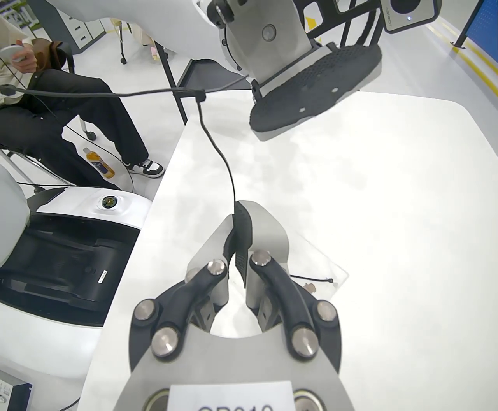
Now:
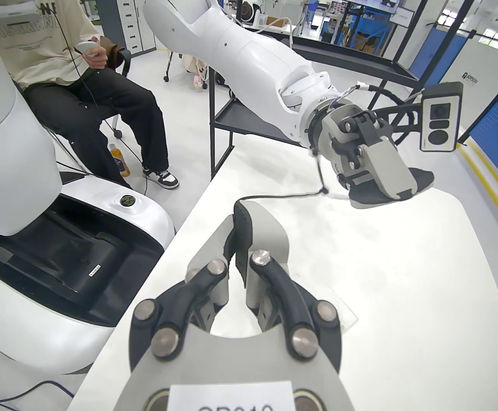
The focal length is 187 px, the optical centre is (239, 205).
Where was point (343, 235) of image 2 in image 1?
[326, 184]
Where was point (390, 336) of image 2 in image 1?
[391, 286]
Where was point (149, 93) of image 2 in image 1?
[99, 81]
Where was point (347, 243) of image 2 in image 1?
[332, 192]
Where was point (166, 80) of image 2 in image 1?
[124, 62]
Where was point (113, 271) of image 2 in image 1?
[119, 273]
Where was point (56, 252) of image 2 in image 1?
[61, 269]
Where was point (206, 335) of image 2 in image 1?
on the gripper
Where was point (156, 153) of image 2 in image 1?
[130, 144]
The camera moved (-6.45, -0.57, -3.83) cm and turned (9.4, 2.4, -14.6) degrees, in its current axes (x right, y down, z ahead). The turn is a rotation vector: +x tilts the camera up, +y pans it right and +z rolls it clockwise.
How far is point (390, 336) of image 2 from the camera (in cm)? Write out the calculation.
Match in image 1: (391, 286)
Lens distortion: too large to triangulate
Estimated depth ≈ 22.9 cm
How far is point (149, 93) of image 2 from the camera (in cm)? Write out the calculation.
Match in image 1: (99, 81)
Lens distortion: too large to triangulate
Estimated depth ≈ 84.9 cm
